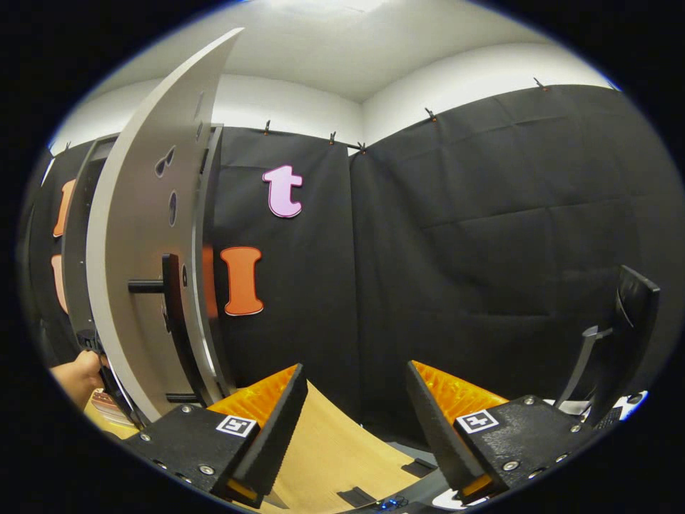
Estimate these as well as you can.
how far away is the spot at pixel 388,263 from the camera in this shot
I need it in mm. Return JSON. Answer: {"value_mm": 971}
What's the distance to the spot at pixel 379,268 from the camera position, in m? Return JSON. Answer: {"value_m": 1.013}
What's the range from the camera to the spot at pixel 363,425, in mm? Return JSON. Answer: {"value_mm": 1001}
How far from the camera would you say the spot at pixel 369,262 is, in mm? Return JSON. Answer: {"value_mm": 1039}
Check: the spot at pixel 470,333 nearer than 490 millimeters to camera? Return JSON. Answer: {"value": false}
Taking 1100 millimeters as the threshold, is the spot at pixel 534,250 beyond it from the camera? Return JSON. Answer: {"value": false}
